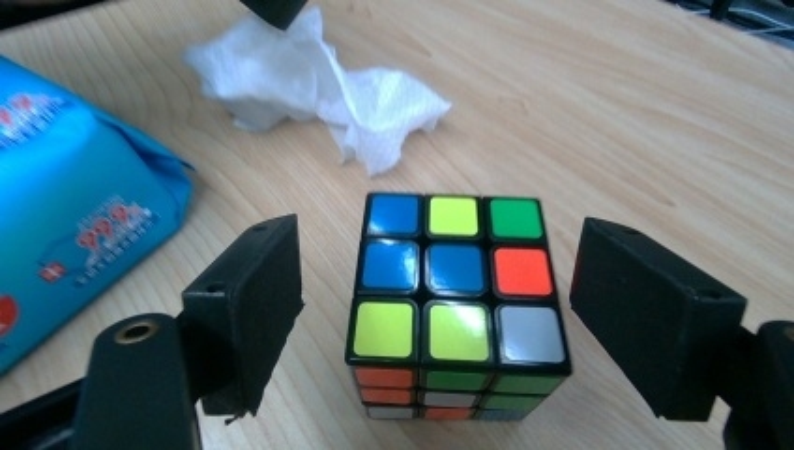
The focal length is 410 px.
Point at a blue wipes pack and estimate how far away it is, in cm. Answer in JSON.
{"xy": [94, 182], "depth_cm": 15.0}
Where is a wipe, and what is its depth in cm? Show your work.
Pixel: (272, 72)
Edges: (229, 32), (400, 154)
Size in pixels = sqrt((400 - 229)**2 + (154 - 32)**2) = 210 px
Actual size ~ 11.2 cm
Depth = focal length * actual size / size in pixels = 410 * 11.2 / 210 = 21.9 cm
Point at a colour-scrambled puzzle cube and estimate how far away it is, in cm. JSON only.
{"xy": [455, 351], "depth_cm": 10.1}
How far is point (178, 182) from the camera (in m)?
0.19
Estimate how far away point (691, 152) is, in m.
0.22
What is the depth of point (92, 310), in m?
0.17
